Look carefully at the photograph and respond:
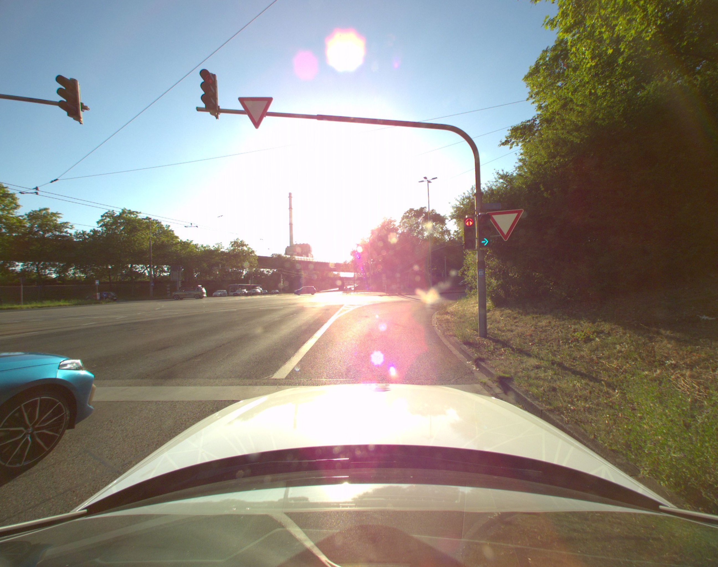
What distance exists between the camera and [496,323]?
7929mm

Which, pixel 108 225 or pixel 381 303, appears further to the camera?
pixel 108 225

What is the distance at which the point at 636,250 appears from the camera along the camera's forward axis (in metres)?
6.31

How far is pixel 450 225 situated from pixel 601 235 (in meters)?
6.15

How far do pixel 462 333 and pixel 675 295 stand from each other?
13.1ft

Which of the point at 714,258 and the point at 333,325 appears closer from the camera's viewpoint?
the point at 714,258

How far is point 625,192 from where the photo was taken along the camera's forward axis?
20.7 ft

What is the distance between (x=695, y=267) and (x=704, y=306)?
2346 millimetres

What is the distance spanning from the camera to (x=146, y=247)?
192 feet

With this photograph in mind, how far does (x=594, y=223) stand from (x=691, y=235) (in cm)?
162

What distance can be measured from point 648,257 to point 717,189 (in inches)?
95.3

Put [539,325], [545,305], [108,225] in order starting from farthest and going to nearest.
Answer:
[108,225] → [545,305] → [539,325]

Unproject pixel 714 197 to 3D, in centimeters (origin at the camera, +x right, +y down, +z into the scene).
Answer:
(779, -185, 598)

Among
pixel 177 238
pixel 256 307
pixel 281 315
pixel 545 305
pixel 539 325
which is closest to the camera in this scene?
pixel 539 325

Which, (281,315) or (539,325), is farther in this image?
(281,315)

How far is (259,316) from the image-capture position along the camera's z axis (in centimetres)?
1351

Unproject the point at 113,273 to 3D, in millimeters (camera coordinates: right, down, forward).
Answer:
(-48773, -1623, 52356)

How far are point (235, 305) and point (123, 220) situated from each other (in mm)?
51810

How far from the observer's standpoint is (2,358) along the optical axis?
2273 mm

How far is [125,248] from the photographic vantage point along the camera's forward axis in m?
53.5

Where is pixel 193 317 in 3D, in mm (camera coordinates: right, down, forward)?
(-8817, 1812, 13881)

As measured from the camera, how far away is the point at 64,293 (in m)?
58.7

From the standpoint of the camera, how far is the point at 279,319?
12.1 meters
